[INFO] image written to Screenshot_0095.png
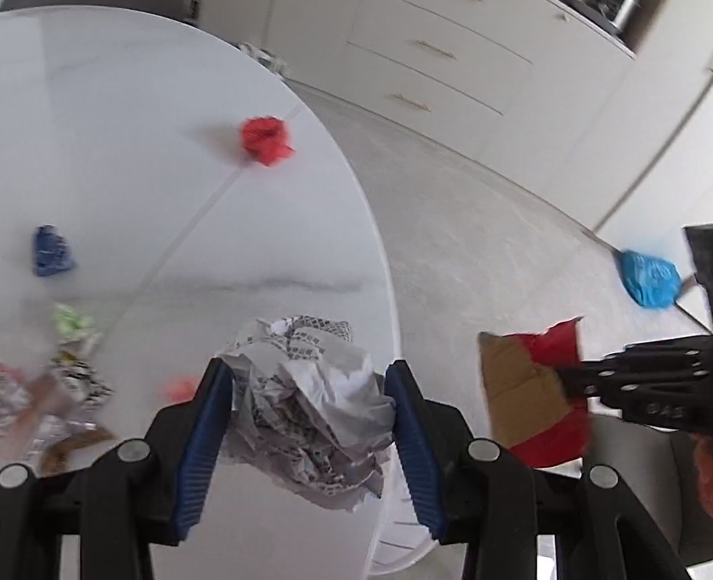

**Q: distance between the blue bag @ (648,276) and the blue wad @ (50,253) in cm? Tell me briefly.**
Around 242.8 centimetres, point to point.

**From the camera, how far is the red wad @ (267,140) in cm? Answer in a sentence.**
It's about 38.6 centimetres away.

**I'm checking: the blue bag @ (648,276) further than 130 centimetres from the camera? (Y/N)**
Y.

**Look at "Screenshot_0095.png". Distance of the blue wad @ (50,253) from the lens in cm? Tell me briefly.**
Depth: 25.3 centimetres.

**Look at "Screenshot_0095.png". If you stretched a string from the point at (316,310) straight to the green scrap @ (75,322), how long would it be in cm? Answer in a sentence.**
It comes to 18.7 centimetres.

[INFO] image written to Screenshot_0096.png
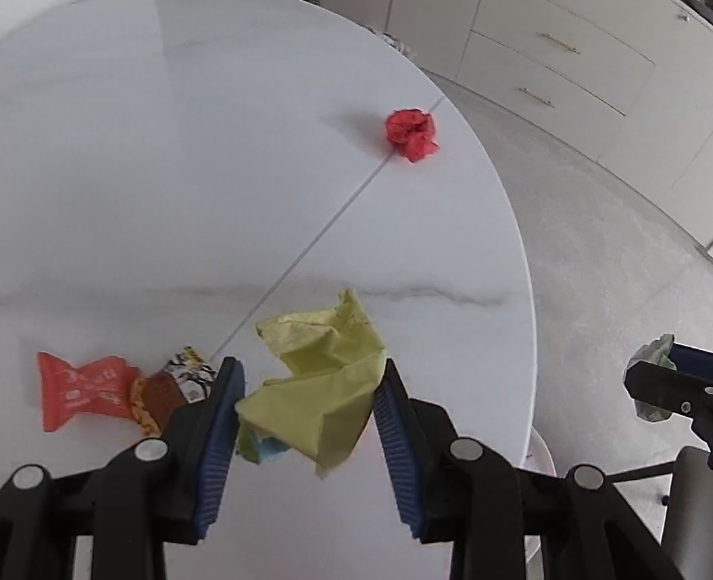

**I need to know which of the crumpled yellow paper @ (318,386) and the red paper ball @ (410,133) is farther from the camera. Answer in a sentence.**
The red paper ball is the farther one.

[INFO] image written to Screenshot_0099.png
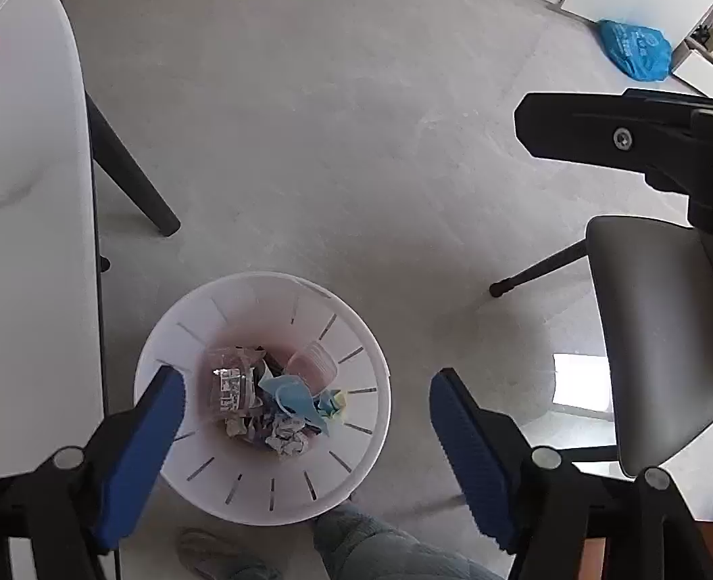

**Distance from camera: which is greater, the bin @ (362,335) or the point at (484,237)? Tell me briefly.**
the point at (484,237)

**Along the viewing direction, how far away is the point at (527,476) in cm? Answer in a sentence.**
It's 7.6 centimetres away.

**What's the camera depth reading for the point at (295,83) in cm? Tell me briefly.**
110.4 centimetres from the camera.

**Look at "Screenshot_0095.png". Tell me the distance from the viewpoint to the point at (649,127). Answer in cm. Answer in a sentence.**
I'd say 147.8 centimetres.

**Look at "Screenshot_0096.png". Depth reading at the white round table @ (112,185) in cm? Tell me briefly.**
Roughly 33.2 centimetres from the viewpoint.

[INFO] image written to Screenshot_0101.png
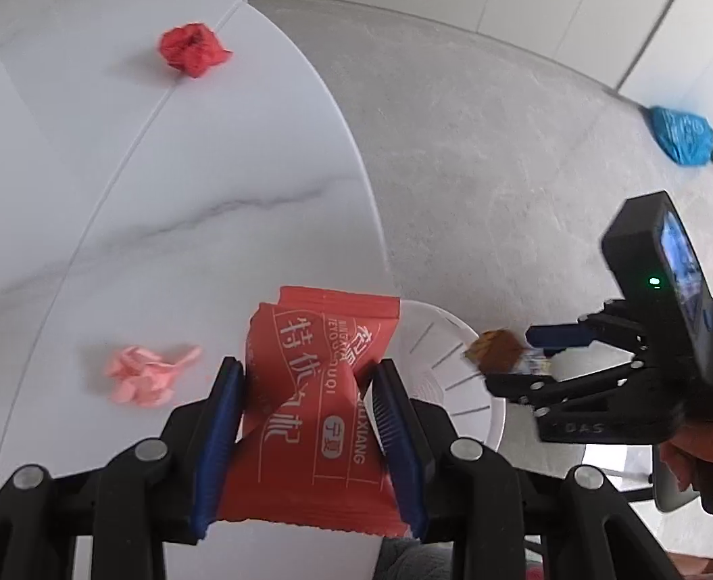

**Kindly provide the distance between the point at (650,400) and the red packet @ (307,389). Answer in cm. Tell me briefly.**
roughly 16.8 centimetres

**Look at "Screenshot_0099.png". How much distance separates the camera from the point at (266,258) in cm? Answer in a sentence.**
The depth is 95.3 centimetres.

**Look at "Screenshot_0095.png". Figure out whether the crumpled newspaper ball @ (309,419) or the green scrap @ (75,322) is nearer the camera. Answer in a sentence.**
That would be the crumpled newspaper ball.

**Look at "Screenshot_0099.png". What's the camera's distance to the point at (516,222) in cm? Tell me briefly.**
Depth: 109.7 centimetres.

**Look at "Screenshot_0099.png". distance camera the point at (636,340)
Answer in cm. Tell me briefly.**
About 56.3 centimetres from the camera.

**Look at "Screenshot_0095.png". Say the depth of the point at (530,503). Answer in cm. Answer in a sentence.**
The point at (530,503) sits about 6.3 centimetres away.

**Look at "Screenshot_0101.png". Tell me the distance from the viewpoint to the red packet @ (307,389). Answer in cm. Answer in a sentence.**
It's roughly 10.0 centimetres from the lens.

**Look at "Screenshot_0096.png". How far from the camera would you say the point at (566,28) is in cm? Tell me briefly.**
130.8 centimetres, roughly.

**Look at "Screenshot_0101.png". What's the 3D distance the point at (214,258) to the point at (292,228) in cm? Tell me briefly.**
About 5.5 centimetres.

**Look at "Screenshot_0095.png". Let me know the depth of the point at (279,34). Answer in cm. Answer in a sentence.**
The camera is 169.4 centimetres from the point at (279,34).

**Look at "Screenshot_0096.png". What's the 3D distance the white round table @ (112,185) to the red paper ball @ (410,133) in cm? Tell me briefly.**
About 28.7 centimetres apart.

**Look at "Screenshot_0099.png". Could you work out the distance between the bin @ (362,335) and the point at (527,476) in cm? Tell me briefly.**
Estimated: 34.2 centimetres.

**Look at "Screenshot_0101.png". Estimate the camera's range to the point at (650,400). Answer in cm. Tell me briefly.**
About 15.8 centimetres.

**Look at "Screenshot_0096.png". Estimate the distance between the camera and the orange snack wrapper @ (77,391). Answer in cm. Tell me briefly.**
Roughly 21.7 centimetres from the viewpoint.

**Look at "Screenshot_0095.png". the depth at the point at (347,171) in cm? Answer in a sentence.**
The point at (347,171) sits about 45.4 centimetres away.

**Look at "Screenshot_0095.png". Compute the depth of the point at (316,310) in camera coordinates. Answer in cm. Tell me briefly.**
Depth: 33.7 centimetres.

